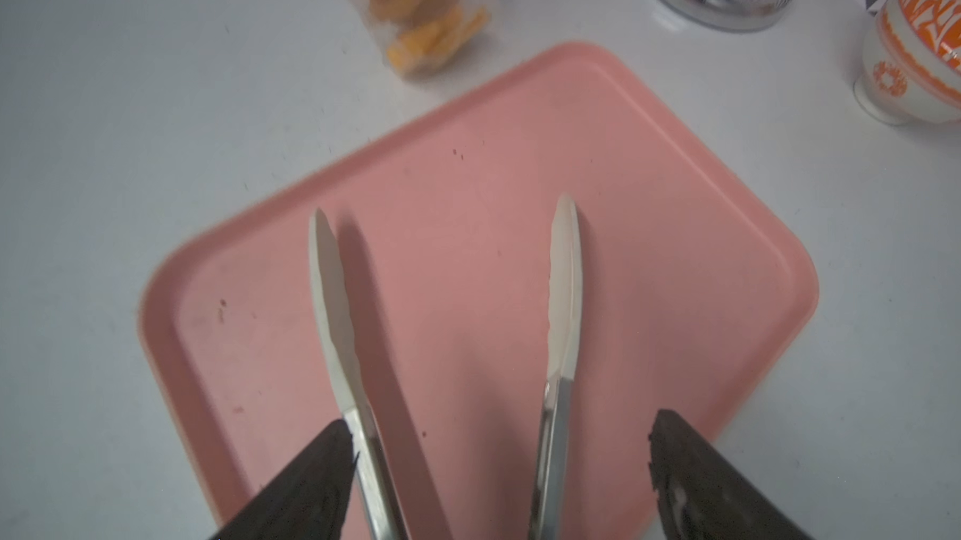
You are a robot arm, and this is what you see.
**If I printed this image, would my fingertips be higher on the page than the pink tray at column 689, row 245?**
No.

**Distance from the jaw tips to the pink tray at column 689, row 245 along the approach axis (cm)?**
13.5 cm forward.

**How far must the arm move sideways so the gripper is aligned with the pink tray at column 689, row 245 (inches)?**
Estimate: 5.0 in right.

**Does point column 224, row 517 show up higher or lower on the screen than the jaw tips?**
In the photo, point column 224, row 517 appears lower than the jaw tips.

